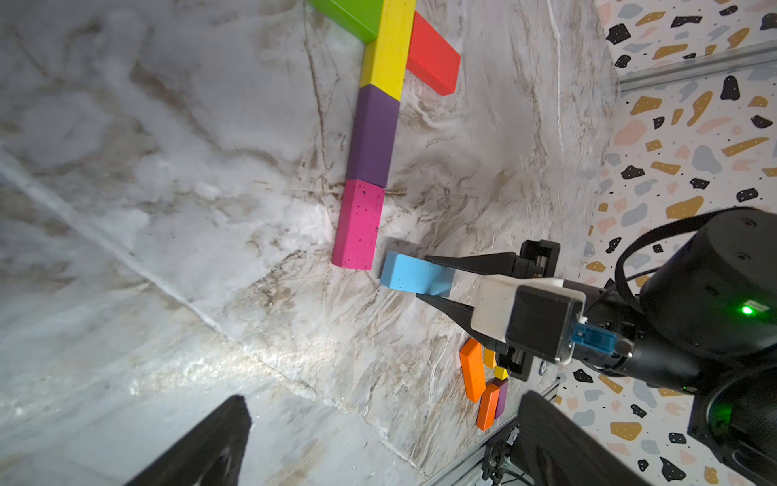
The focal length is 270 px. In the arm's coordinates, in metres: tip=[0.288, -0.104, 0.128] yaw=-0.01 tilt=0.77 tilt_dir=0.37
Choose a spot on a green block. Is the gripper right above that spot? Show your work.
Green block: pixel (352, 17)
Spot straight below the gripper: (266, 306)
Gap right in the image ≈ 0.060 m
Gap up in the image ≈ 0.168 m
Image right, in the arm's axes = (cos(yaw), sin(yaw)) = (cos(-0.01), sin(-0.01)) = (1.000, -0.010)
Image up, in the arm's axes = (-sin(yaw), cos(yaw)) = (0.010, 1.000)
Move = gap right * image right + gap up * image up = 0.060 * (1.000, -0.010) + 0.168 * (0.010, 1.000) = (0.062, 0.167) m
New position = tip + move = (0.288, -0.104) + (0.062, 0.167) = (0.350, 0.063) m
Distance to move = sqrt(0.062^2 + 0.167^2) = 0.178 m
Lined up (within 0.02 m)? 0.178 >= 0.02, so no
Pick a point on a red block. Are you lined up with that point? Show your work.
Red block: pixel (433, 58)
Spot straight below the gripper: (266, 306)
Gap right in the image ≈ 0.138 m
Gap up in the image ≈ 0.166 m
Image right, in the arm's axes = (cos(yaw), sin(yaw)) = (cos(-0.01), sin(-0.01)) = (1.000, -0.010)
Image up, in the arm's axes = (-sin(yaw), cos(yaw)) = (0.010, 1.000)
Move = gap right * image right + gap up * image up = 0.138 * (1.000, -0.010) + 0.166 * (0.010, 1.000) = (0.140, 0.165) m
New position = tip + move = (0.288, -0.104) + (0.140, 0.165) = (0.428, 0.061) m
Distance to move = sqrt(0.140^2 + 0.165^2) = 0.216 m
Lined up (within 0.02 m)? 0.216 >= 0.02, so no
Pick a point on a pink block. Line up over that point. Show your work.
Pink block: pixel (362, 196)
Spot straight below the gripper: (266, 306)
Gap right in the image ≈ 0.067 m
Gap up in the image ≈ 0.065 m
Image right, in the arm's axes = (cos(yaw), sin(yaw)) = (cos(-0.01), sin(-0.01)) = (1.000, -0.010)
Image up, in the arm's axes = (-sin(yaw), cos(yaw)) = (0.010, 1.000)
Move = gap right * image right + gap up * image up = 0.067 * (1.000, -0.010) + 0.065 * (0.010, 1.000) = (0.068, 0.064) m
New position = tip + move = (0.288, -0.104) + (0.068, 0.064) = (0.356, -0.040) m
Distance to move = sqrt(0.068^2 + 0.064^2) = 0.093 m
Lined up already (within 0.02 m)? 0.093 >= 0.02, so no
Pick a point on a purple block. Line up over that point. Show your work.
Purple block: pixel (376, 118)
Spot straight below the gripper: (266, 306)
Gap right in the image ≈ 0.081 m
Gap up in the image ≈ 0.116 m
Image right, in the arm's axes = (cos(yaw), sin(yaw)) = (cos(-0.01), sin(-0.01)) = (1.000, -0.010)
Image up, in the arm's axes = (-sin(yaw), cos(yaw)) = (0.010, 1.000)
Move = gap right * image right + gap up * image up = 0.081 * (1.000, -0.010) + 0.116 * (0.010, 1.000) = (0.082, 0.115) m
New position = tip + move = (0.288, -0.104) + (0.082, 0.115) = (0.370, 0.011) m
Distance to move = sqrt(0.082^2 + 0.115^2) = 0.141 m
Lined up already (within 0.02 m)? 0.141 >= 0.02, so no
